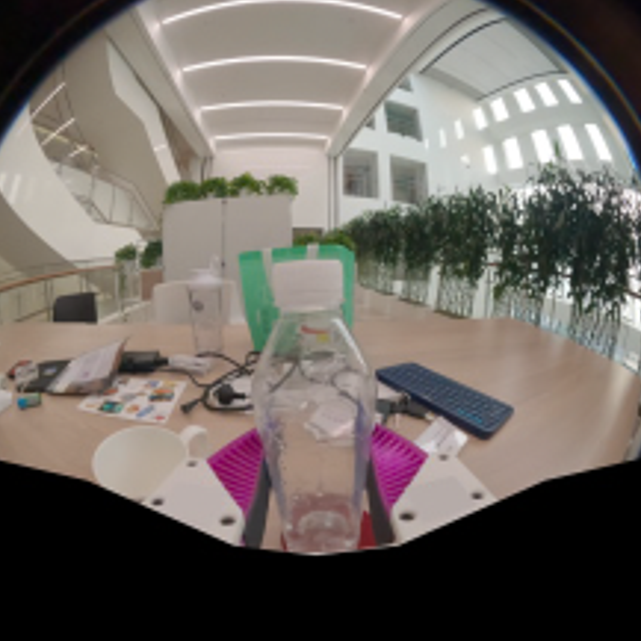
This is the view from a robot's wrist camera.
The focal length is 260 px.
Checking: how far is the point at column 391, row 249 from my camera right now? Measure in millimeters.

3914mm.

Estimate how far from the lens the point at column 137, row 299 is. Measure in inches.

109.8in.

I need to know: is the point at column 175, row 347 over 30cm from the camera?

Yes.

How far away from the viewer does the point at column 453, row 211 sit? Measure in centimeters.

248.7cm.

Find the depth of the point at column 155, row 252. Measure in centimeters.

275.5cm.

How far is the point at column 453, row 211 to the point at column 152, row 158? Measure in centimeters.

627.3cm.

